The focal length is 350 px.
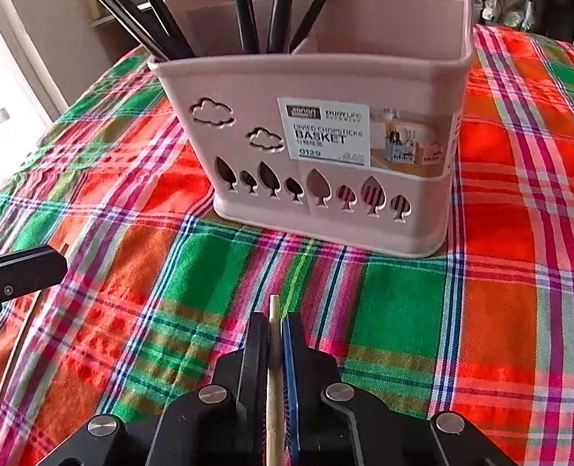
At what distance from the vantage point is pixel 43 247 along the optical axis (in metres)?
0.158

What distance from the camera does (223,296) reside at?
7.43 inches

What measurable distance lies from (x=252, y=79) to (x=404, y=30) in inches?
2.85

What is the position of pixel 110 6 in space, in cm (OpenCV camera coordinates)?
(-8.6, -11.3, 13.3)

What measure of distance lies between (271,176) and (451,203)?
0.110 m

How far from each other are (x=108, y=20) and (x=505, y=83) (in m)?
1.379

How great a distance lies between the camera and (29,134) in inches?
83.01

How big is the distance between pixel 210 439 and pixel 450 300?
0.138 m

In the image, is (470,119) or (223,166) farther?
(470,119)

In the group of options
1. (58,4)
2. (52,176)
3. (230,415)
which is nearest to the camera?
(230,415)

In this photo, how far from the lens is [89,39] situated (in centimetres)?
109.5

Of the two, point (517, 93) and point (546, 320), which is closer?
point (546, 320)

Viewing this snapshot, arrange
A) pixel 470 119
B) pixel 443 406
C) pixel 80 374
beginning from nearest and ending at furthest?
pixel 443 406
pixel 80 374
pixel 470 119

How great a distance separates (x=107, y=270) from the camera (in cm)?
21.5

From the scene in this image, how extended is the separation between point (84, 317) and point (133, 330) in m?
0.041

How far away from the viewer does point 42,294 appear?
21.2 centimetres

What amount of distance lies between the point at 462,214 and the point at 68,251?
0.895 ft

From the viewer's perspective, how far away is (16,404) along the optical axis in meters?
0.159

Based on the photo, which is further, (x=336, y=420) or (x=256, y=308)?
(x=256, y=308)

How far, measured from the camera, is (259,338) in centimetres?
10.0

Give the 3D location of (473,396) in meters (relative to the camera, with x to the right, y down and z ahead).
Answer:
(0.084, 0.073, 0.131)

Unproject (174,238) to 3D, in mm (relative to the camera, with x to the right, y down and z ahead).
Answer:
(-72, 4, 219)

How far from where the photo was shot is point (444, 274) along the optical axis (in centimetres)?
17.0
